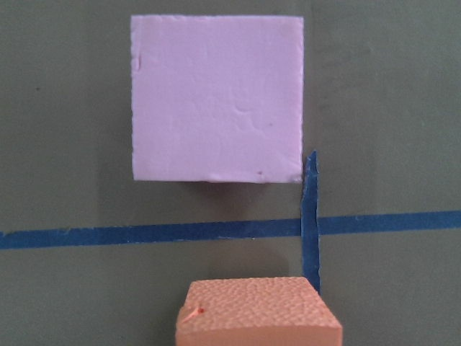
Query: Rotating the picture 90 degrees counterclockwise, which would sit farther right, the orange block at (261, 311) or the pink block at (217, 104)?
Result: The orange block
Query: After mirroring the image top-to-bottom, which would appear higher, the pink block at (217, 104) or the orange block at (261, 311)?
Result: The orange block
